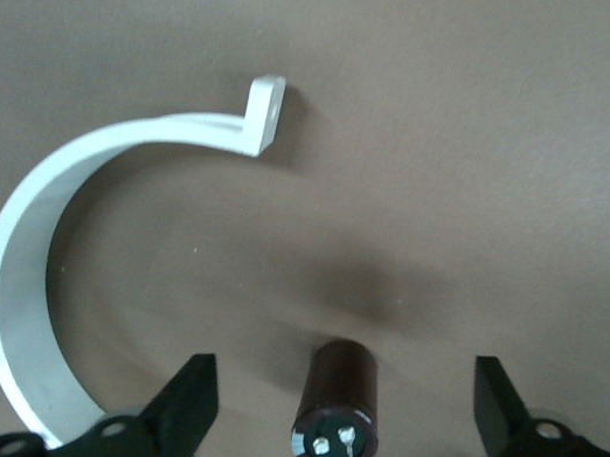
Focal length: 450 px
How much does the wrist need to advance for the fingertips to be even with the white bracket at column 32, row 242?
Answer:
1.1 centimeters.
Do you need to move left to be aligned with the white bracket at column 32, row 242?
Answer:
Yes.
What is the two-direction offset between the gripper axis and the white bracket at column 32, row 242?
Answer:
12.0 centimeters left and 5.0 centimeters up.
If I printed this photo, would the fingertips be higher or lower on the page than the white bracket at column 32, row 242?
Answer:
Lower.
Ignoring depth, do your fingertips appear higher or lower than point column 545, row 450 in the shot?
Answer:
Higher.
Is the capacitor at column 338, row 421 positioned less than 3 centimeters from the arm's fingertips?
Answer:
Yes.
